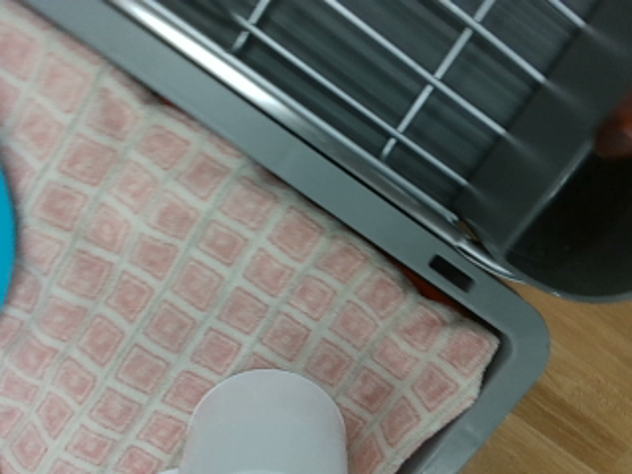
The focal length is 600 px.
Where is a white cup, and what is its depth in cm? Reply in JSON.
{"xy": [267, 421], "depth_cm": 23.2}
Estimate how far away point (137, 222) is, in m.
0.252
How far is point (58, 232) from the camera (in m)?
0.249
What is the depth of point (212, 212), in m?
0.245
